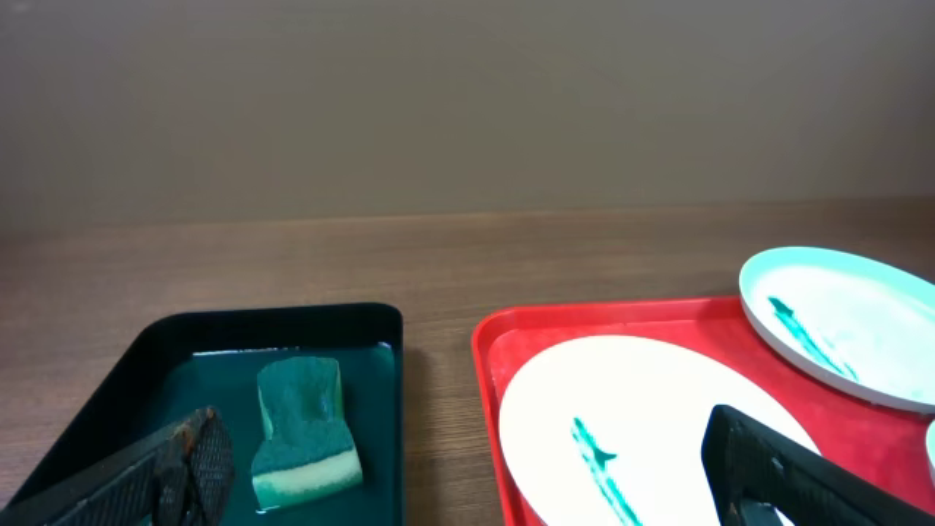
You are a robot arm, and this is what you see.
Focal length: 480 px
How far is the white plate near [658, 425] from my fingertips?
=> 25.8 cm
What forward distance along the approach axis separates the fingertips from the tray near [504, 358]?
=> 22.9 cm
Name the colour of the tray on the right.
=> The tray on the right is red.
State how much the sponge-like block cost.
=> Can't tell from the photo.
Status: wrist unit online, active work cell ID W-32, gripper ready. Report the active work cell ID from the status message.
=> The active work cell ID is W-32.
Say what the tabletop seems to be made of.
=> The tabletop seems to be made of wood.
